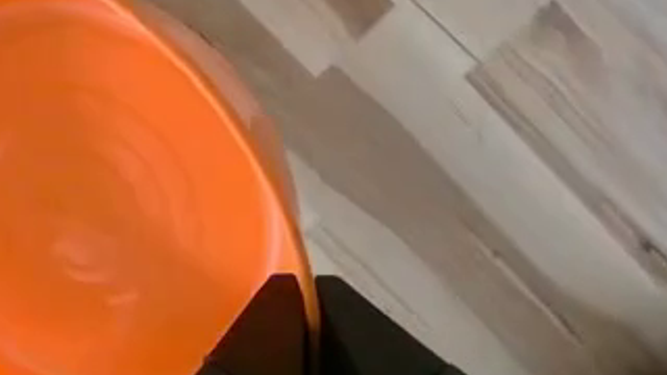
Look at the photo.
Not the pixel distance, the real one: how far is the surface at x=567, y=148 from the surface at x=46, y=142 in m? Around 0.218 meters, point to point.
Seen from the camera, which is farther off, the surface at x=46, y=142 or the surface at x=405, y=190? The more distant is the surface at x=405, y=190.
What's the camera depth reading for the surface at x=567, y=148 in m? Depth: 0.288 meters.
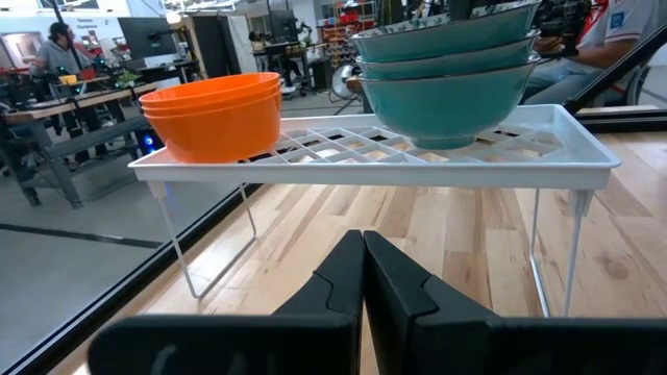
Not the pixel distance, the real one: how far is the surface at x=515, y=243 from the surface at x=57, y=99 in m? Around 3.462 meters, point to point.
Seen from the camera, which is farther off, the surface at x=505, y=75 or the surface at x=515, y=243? The more distant is the surface at x=515, y=243.
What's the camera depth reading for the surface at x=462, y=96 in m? Depth: 0.201 meters.
